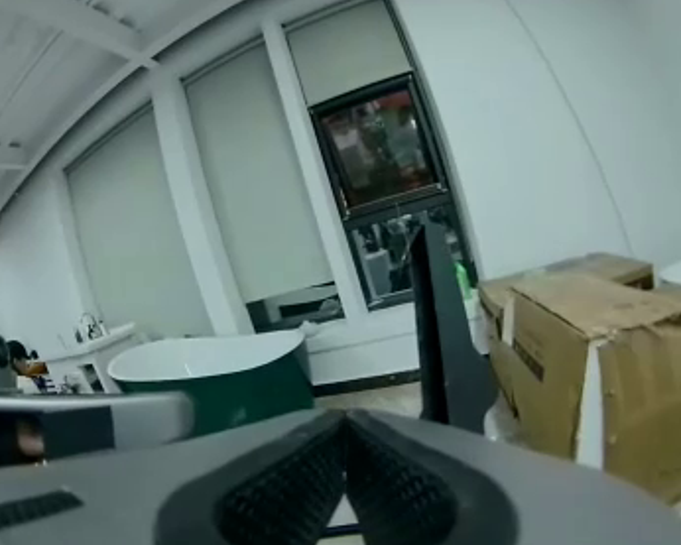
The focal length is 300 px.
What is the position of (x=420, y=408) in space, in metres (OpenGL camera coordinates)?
(0.419, -0.725, -1.479)

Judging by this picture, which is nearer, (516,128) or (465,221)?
(516,128)

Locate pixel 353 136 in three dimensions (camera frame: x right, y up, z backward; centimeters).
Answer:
(8.2, 89.4, -183.7)

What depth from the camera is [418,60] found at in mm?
1430

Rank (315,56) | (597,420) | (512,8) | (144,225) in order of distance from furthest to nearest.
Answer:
(144,225), (315,56), (512,8), (597,420)

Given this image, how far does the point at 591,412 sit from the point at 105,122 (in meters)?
3.365

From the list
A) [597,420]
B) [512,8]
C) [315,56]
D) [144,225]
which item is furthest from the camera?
[144,225]

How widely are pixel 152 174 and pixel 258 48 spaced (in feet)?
4.127

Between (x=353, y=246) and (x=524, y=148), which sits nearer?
(x=524, y=148)

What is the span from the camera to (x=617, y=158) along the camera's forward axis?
120.5cm

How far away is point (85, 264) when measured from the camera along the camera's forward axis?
242.2 cm

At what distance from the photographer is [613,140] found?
1.194 m

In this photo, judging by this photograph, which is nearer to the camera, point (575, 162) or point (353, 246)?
point (575, 162)

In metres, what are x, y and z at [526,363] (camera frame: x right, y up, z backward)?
(0.538, -0.268, -0.762)

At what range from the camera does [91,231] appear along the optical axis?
92.14 inches

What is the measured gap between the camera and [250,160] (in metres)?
1.882

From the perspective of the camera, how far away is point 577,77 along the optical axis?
1.188 meters

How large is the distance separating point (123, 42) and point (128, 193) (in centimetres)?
119.0

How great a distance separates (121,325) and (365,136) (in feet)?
8.728

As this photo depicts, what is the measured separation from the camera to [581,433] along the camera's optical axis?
1.617 ft

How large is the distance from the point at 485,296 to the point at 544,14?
1692 mm

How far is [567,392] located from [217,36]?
2571mm

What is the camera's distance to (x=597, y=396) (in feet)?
1.557
